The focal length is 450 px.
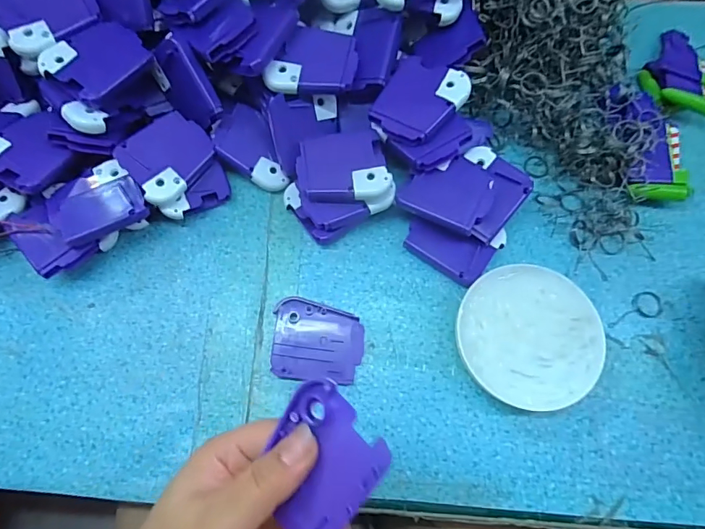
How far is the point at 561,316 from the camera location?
0.30m

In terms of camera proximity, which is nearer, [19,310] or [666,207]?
[19,310]

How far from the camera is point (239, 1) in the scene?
30.5 cm

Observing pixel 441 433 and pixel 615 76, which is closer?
pixel 441 433

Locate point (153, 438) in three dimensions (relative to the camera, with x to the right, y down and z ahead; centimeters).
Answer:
(-13.0, 11.3, 28.9)

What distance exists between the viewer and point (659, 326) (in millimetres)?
320

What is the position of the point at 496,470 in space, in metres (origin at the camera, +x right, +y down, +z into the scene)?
(0.089, 0.129, 0.290)

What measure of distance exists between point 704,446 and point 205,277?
34.6 cm

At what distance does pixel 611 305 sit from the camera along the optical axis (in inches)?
12.73

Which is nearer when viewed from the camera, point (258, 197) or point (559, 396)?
point (559, 396)

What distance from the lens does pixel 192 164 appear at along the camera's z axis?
12.38 inches

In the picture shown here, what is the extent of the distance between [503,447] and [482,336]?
0.07m

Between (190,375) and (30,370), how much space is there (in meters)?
0.11

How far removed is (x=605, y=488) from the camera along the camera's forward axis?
0.29 meters

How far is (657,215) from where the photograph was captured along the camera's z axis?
1.127 ft

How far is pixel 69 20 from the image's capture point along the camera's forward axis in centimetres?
29.0

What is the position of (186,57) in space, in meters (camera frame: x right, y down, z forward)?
(-0.112, -0.140, 0.291)

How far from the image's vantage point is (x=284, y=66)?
305mm

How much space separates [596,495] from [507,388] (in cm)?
8.0

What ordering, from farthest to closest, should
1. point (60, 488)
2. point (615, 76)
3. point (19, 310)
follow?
1. point (615, 76)
2. point (19, 310)
3. point (60, 488)

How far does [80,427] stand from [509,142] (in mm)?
370

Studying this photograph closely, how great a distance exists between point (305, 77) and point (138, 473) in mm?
283

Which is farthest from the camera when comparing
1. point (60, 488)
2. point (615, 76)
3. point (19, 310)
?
point (615, 76)
